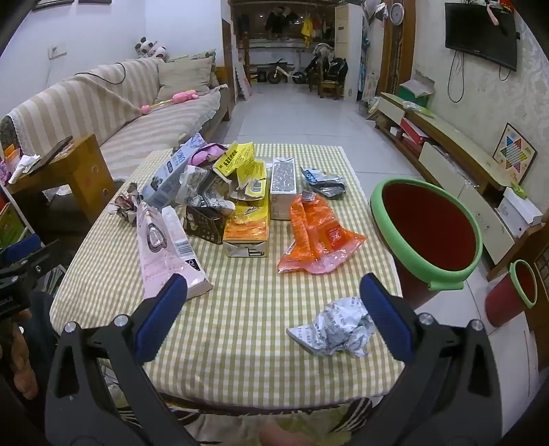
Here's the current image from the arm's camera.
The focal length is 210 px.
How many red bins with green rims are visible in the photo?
Two red bins with green rims are visible.
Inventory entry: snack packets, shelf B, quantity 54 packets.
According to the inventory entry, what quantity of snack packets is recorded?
The recorded quantity is 54 packets.
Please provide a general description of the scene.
The photo shows a living space in which assorted packages and wrappers are gathered on a table with a checked covering. A sofa with a striped cover stands on the left, and a wall-mounted screen hangs on the right. Dark gripper fingers are visible in the foreground, and an open doorway at the back leads to a cluttered storage area.
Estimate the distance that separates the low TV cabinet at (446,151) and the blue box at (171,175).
approx. 1.532 metres
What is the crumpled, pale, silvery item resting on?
It is resting on the table with the checked covering.
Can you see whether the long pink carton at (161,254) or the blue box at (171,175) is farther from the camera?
the blue box
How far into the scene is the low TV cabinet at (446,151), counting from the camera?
approx. 1.009 metres
